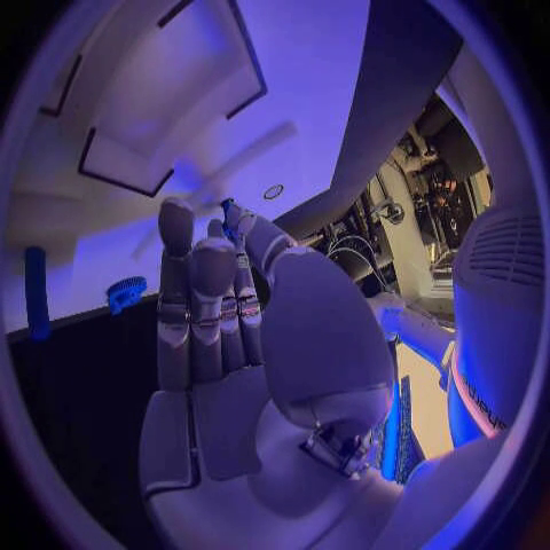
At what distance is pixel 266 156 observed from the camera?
0.350 feet

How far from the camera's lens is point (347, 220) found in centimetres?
60.6

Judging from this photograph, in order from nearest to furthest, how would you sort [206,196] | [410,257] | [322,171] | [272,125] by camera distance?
[272,125]
[206,196]
[322,171]
[410,257]

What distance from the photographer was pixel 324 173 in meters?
0.182

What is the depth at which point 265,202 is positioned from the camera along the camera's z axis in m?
0.178

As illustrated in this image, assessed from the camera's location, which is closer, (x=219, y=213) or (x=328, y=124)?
(x=328, y=124)

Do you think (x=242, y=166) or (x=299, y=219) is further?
(x=299, y=219)

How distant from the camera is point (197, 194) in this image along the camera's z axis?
0.339ft

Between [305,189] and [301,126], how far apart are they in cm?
11.5

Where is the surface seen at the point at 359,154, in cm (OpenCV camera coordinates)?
(11.8, -13.0, 16.6)

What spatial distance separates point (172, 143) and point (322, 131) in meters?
0.114

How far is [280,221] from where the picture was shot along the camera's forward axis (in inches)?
11.29

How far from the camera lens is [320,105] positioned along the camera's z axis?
79 millimetres

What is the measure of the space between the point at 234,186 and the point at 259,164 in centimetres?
2.6

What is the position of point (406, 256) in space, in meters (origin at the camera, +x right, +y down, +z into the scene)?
(2.429, -0.261, 2.171)

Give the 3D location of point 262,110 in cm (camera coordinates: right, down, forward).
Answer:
(-0.5, -7.4, 6.8)

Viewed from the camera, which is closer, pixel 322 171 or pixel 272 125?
pixel 272 125

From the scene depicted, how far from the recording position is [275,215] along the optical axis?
245 millimetres

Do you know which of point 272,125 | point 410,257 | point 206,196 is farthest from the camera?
point 410,257

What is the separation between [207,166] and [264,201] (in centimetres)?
9.5

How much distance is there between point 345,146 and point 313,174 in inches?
1.91

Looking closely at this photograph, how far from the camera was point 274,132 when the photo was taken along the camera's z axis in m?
0.088

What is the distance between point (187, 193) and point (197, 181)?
0.012 metres
